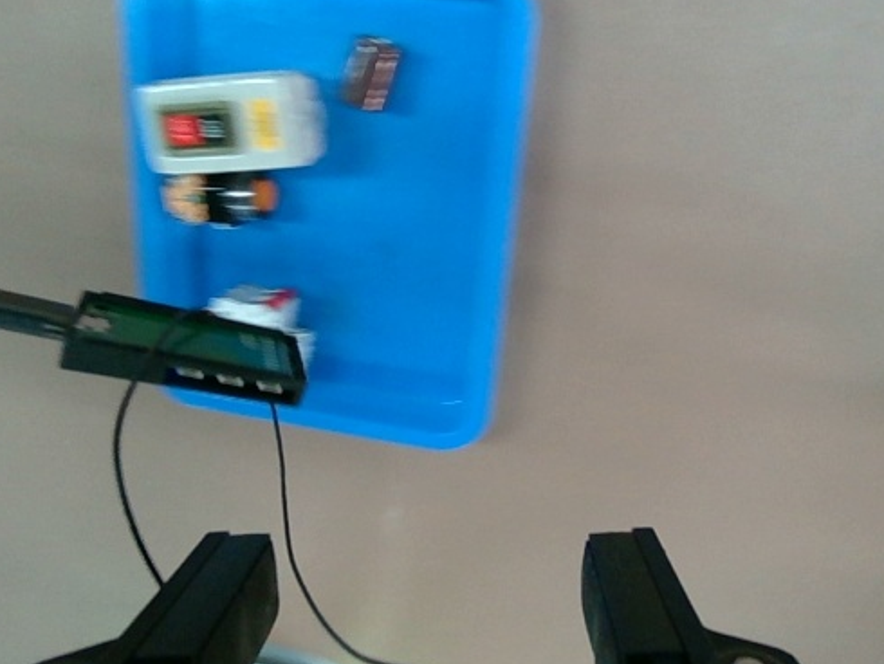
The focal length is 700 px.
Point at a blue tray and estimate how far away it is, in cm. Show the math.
Location: (390, 233)
Edges: (130, 171), (514, 206)
Apparent size = sqrt((514 - 130)**2 + (206 - 171)**2) = 386 px
Real size ~ 26.6 cm
Depth = focal length * real size / apparent size = 700 * 26.6 / 386 = 48.2 cm
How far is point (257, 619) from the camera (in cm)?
14.3
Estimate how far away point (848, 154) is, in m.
0.429
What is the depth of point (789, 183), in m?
0.441
